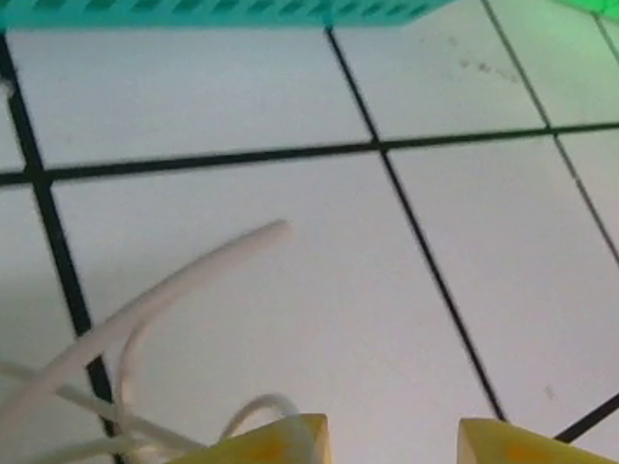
Operator: Pixel (332, 35) is how far from pixel (286, 252)? Answer in m.
Robot: 0.083
Operator: depth of pixel (454, 358)
Answer in m.
Robot: 0.188
Operator: What's the z-distance of pixel (286, 252) from the camera? Answer in m.
Robot: 0.172
Operator: Estimate the camera's range to pixel (93, 285). Answer in m.
Robot: 0.143
Operator: Pixel (318, 299) or pixel (332, 35): which one is nearer the camera?
Robot: pixel (318, 299)
Operator: How far back from the lens is pixel (143, 11)? Answer in m.
Robot: 0.159
Operator: how far away is pixel (578, 77) from the camera in this shot
Answer in m.
Robot: 0.305
